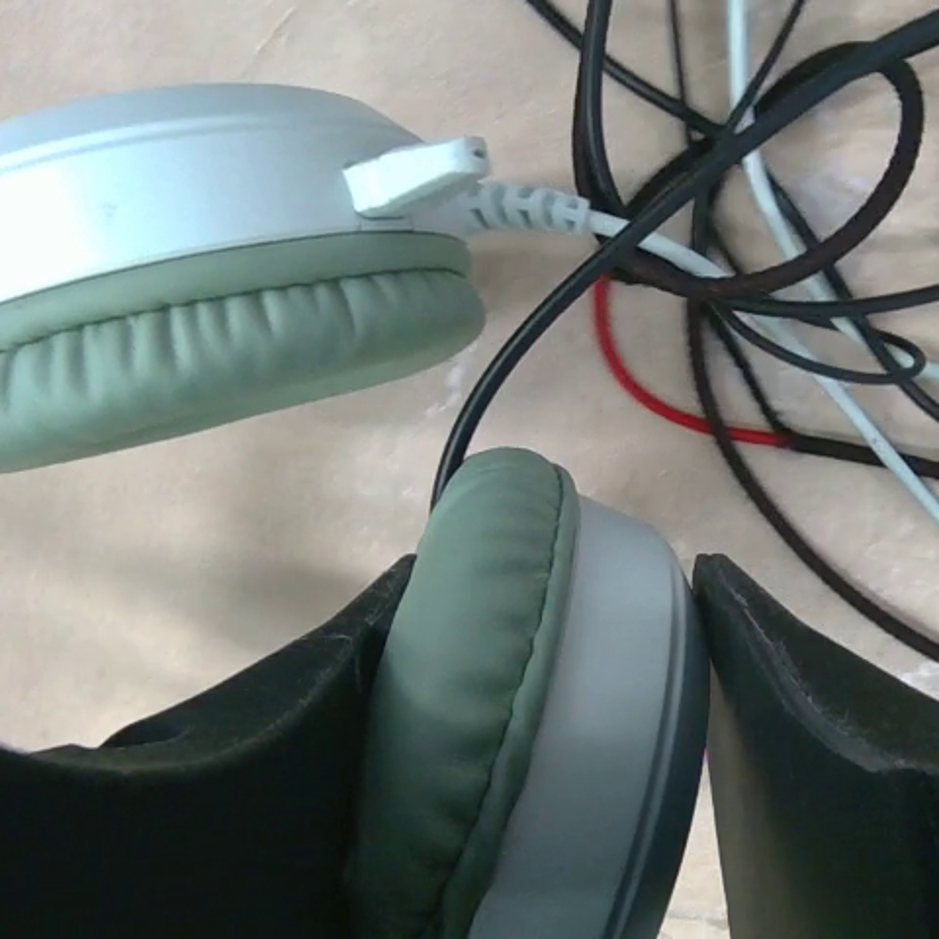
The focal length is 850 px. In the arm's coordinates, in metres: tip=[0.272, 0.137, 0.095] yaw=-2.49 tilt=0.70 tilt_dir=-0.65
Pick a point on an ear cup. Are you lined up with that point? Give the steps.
Ear cup: at (161, 351)
Spot straight below the gripper: (562, 570)
Error right in the image ≈ -0.048 m
Error up in the image ≈ 0.039 m
Image right, in the arm's axes = (cos(yaw), sin(yaw)) = (cos(-2.49), sin(-2.49)) = (-0.795, -0.606)
Image up, in the arm's axes = (-sin(yaw), cos(yaw)) = (0.606, -0.795)
Move = error right · image right + error up · image up = -0.048 · (-0.795, -0.606) + 0.039 · (0.606, -0.795) = (0.062, -0.002) m
Goal = tip + move = (0.272, 0.137) + (0.062, -0.002) = (0.334, 0.135) m
Length of the move = √(0.062² + (-0.002)²) = 0.062 m
Lined up (within 0.02 m)? 0.062 ≥ 0.02, so no
